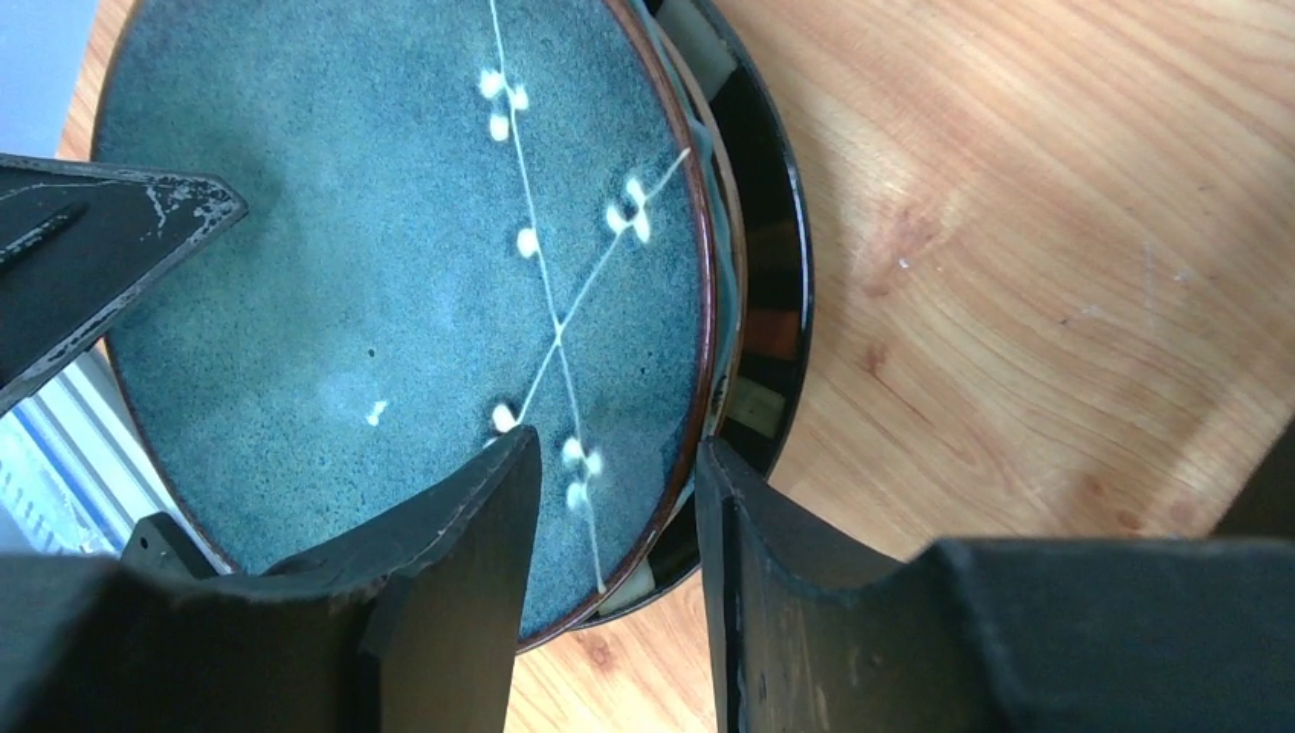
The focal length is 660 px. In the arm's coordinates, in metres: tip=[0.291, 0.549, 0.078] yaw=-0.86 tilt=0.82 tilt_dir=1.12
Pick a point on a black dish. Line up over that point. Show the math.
Black dish: pixel (771, 290)
Where the gripper would land: (626, 435)
Gap right in the image ≈ 0.027 m
Gap up in the image ≈ 0.032 m
Image right, in the arm's axes = (cos(yaw), sin(yaw)) = (cos(-0.86), sin(-0.86)) = (0.652, -0.758)
Image up, in the arm's axes = (-sin(yaw), cos(yaw)) = (0.758, 0.652)
Move = gap right * image right + gap up * image up = 0.027 * (0.652, -0.758) + 0.032 * (0.758, 0.652) = (0.042, 0.000) m
New position = tip + move = (0.291, 0.549) + (0.042, 0.000) = (0.333, 0.549) m
Distance to move = sqrt(0.042^2 + 0.000^2) = 0.042 m
Lined up to begin with (within 0.02 m)? 0.042 >= 0.02, so no
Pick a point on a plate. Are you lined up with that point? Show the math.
Plate: pixel (397, 260)
Where the gripper would land: (626, 435)
Gap right in the image ≈ -0.073 m
Gap up in the image ≈ 0.042 m
Image right, in the arm's axes = (cos(yaw), sin(yaw)) = (cos(-0.86), sin(-0.86)) = (0.652, -0.758)
Image up, in the arm's axes = (-sin(yaw), cos(yaw)) = (0.758, 0.652)
Move = gap right * image right + gap up * image up = -0.073 * (0.652, -0.758) + 0.042 * (0.758, 0.652) = (-0.016, 0.083) m
New position = tip + move = (0.291, 0.549) + (-0.016, 0.083) = (0.275, 0.632) m
Distance to move = sqrt((-0.016)^2 + 0.083^2) = 0.085 m
Lined up (within 0.02 m)? 0.085 >= 0.02, so no
